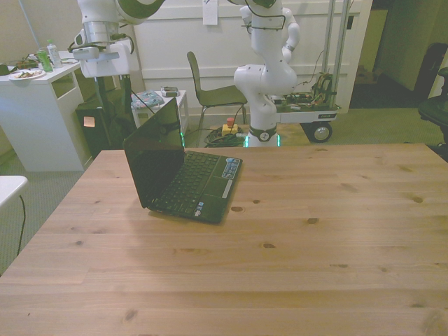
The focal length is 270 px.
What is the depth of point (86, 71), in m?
0.768
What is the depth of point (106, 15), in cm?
67.6
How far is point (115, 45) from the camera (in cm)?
67.6
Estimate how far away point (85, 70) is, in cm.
77.1
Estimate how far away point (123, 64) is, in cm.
68.1
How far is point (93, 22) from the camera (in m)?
0.666
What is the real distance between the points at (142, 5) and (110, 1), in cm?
11.0
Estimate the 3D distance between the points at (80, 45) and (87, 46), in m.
0.028
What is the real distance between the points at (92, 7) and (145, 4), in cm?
13.8
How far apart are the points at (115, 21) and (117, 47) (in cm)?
8.2
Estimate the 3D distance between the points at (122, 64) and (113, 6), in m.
0.151
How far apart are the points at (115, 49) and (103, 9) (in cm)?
9.7
